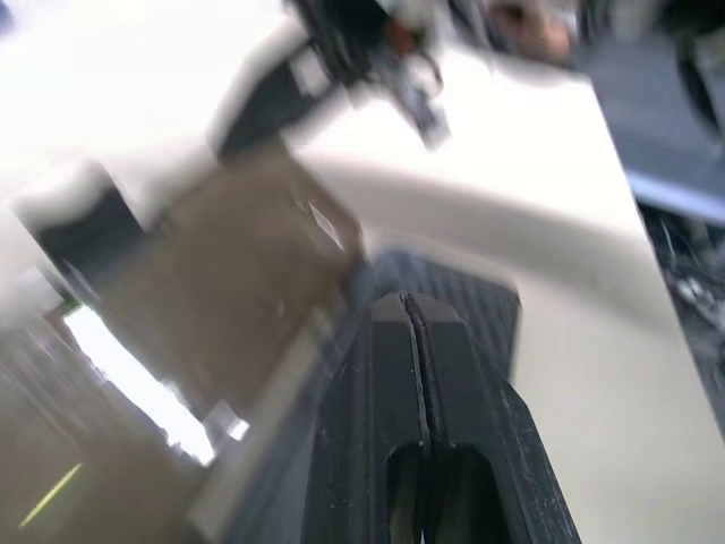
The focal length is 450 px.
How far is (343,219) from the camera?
250 mm

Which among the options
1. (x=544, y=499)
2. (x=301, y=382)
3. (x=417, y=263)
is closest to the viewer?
(x=544, y=499)

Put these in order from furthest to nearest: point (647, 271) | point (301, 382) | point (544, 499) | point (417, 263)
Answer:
1. point (647, 271)
2. point (417, 263)
3. point (301, 382)
4. point (544, 499)

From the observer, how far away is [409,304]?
0.08 m

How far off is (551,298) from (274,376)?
0.16m

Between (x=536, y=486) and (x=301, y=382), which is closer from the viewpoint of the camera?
(x=536, y=486)

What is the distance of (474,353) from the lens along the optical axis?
0.231ft

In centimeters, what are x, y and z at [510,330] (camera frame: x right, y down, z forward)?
(7.1, 2.7, 21.6)

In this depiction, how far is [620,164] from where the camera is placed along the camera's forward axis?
404 millimetres

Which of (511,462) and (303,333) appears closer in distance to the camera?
(511,462)

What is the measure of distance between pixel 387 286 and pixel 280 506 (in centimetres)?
11.1

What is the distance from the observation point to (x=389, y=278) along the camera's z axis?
23.0 cm

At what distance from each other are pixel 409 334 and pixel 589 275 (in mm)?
245

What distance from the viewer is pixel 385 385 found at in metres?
0.06

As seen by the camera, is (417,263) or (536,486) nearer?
(536,486)

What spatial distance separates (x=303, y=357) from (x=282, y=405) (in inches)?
0.93

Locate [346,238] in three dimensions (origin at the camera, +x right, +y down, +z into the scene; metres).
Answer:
(-0.009, -0.019, 0.242)

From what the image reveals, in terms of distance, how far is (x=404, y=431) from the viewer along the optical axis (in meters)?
0.06

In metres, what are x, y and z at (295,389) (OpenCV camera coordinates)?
(-0.027, 0.047, 0.181)

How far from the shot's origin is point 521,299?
24.8 centimetres

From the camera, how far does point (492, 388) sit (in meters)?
0.07

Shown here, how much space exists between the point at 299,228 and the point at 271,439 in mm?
106
